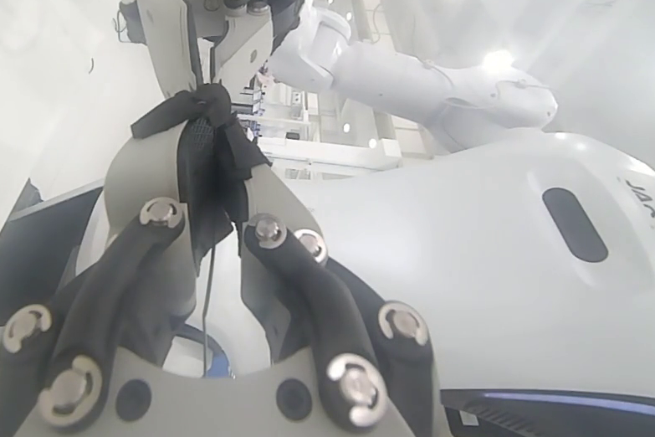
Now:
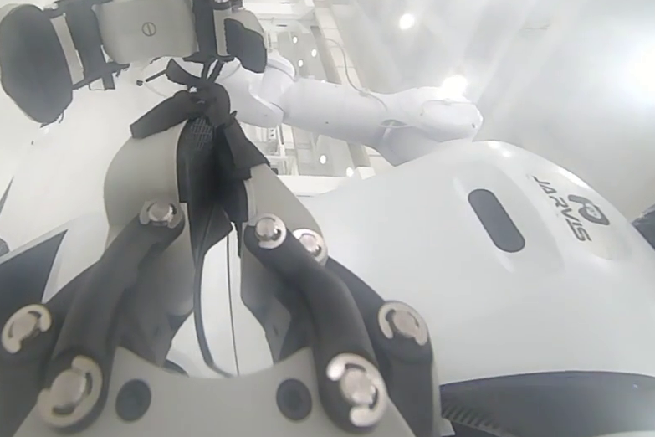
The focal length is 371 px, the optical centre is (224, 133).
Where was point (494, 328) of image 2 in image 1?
[559, 341]
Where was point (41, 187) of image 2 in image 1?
[68, 136]
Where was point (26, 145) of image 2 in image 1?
[65, 96]
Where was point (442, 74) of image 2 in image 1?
[484, 49]
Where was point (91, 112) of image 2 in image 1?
[118, 64]
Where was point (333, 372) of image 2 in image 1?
on the gripper
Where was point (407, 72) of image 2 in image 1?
[447, 44]
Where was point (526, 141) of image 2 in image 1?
[566, 127]
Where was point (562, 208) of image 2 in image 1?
out of view
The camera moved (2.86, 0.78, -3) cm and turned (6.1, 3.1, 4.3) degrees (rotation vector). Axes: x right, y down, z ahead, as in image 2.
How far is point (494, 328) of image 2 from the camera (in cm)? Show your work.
Match in image 1: (559, 341)
Lens distortion: small
Without the rotation = (559, 341) rotated by (-6.1, -3.1, -4.3) degrees = (560, 358)
Parallax in x = 560 - 494 = 66 px
Pixels from centre = 560 - 224 = 336 px
Depth = (focal length * move right - pixels from centre * move ahead) / parallax = (371 * 2.86 - 336 * (-3)) / 66 = (1061.06 - (-1008)) / 66 = 2069.06 / 66 = 31.3 cm
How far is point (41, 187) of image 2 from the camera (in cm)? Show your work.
Match in image 1: (68, 136)
Lens distortion: small
Without the rotation = (68, 136) rotated by (-6.1, -3.1, -4.3) degrees = (45, 189)
Parallax in x = 45 - 41 = 4 px, too small to triangulate
Depth ≈ 172.8 cm
